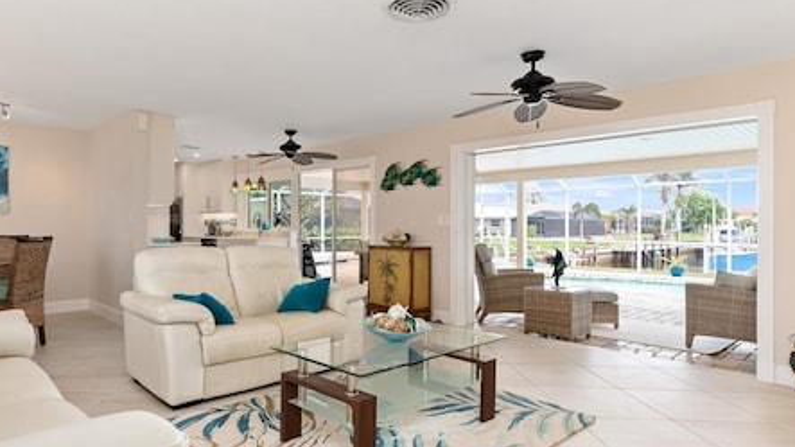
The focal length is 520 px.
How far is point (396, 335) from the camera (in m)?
3.02
